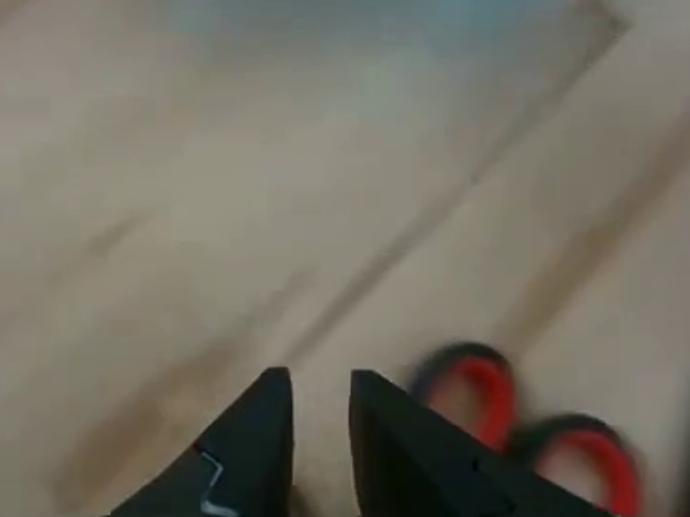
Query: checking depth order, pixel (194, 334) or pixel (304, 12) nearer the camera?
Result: pixel (194, 334)
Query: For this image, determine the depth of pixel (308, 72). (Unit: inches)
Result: 7.2 inches
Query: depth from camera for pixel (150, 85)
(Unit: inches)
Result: 6.6 inches
